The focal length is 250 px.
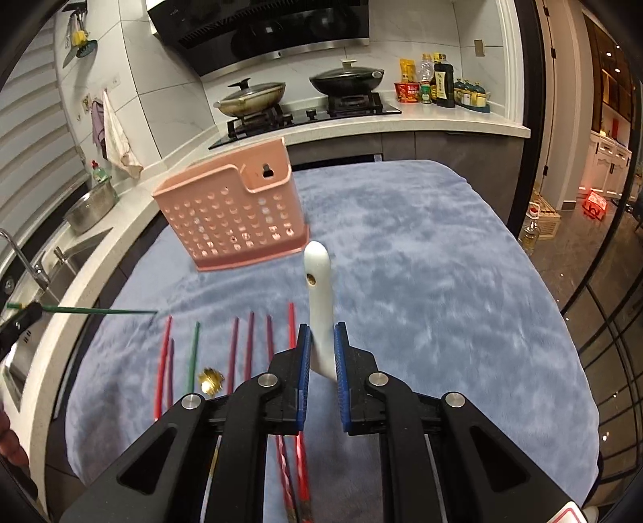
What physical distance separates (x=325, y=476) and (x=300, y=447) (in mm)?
33

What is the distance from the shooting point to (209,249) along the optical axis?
32.9 cm

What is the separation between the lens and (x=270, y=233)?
0.319 metres

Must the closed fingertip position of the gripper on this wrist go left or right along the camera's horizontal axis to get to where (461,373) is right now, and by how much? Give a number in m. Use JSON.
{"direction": "right", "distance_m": 0.118}

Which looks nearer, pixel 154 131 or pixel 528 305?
pixel 528 305

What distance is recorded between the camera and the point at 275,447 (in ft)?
0.549

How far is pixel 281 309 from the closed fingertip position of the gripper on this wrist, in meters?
0.150

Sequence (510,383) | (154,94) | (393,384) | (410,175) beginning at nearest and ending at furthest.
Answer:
1. (393,384)
2. (510,383)
3. (410,175)
4. (154,94)

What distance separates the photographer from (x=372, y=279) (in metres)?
0.273

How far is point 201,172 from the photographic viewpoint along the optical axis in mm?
302

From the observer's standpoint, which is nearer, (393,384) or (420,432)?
(420,432)

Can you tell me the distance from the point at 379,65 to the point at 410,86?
237 mm

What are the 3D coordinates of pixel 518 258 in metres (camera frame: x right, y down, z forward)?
(0.251, -0.016, 0.248)

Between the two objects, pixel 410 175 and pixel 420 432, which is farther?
pixel 410 175

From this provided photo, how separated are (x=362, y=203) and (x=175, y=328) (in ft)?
1.101

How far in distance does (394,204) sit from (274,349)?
277 mm

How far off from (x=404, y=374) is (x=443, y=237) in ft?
0.618

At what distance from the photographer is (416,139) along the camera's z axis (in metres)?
0.730

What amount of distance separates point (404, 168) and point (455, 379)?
17.66 inches

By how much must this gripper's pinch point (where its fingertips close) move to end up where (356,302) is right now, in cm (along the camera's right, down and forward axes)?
(3.4, -0.3, 12.7)

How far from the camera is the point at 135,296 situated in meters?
0.351

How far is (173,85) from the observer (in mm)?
740

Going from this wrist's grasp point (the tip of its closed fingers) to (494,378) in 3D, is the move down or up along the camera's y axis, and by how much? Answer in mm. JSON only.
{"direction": "down", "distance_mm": 57}

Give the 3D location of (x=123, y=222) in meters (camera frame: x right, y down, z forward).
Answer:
(-0.550, -0.132, 0.514)

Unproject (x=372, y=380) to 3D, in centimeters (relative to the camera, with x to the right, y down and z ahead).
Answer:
(1.5, 3.4, 7.2)

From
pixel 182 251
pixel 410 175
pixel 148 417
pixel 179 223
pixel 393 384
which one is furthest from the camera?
pixel 410 175

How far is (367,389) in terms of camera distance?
7.1 centimetres
